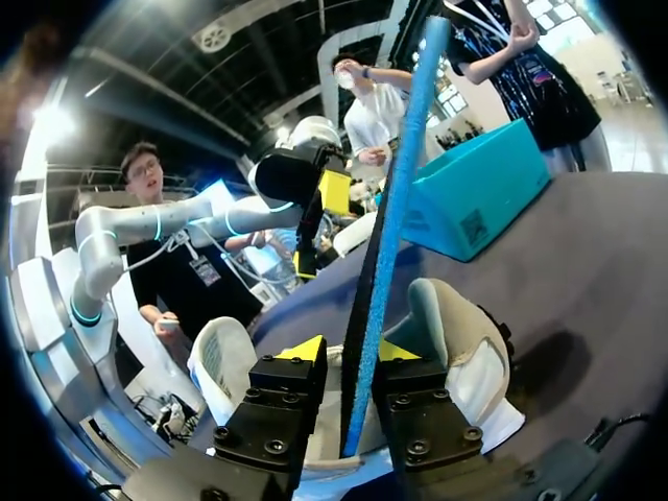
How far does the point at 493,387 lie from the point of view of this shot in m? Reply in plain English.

From the lens, the point at 493,387 is about 0.077 m away.

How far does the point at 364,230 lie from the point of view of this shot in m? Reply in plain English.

From the lens, the point at 364,230 is about 1.641 m away.

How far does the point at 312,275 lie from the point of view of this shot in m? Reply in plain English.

From the lens, the point at 312,275 is about 0.239 m away.

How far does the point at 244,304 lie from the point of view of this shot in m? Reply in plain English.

From the lens, the point at 244,304 is about 0.853 m away.

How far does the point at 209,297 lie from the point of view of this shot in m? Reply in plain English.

From the lens, the point at 209,297 is about 0.730 m away.

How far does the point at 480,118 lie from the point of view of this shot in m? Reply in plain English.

From the lens, the point at 480,118 is about 4.108 m away.

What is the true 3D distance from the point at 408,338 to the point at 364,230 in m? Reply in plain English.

The vector from the point at 408,338 to the point at 364,230 has a length of 1.547 m.

